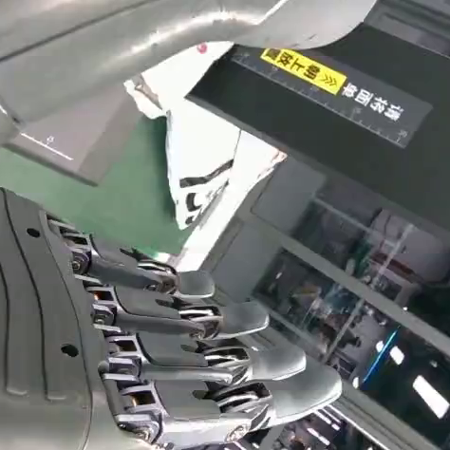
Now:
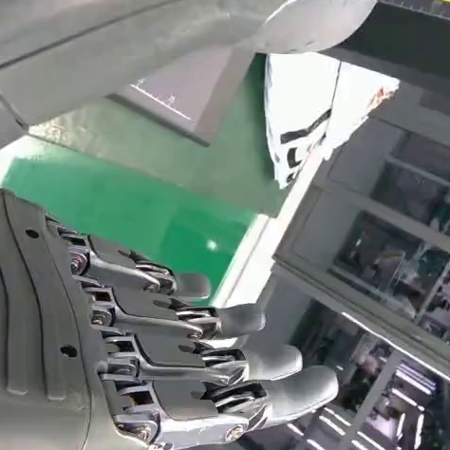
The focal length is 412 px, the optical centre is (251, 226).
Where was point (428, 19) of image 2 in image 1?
[306, 102]
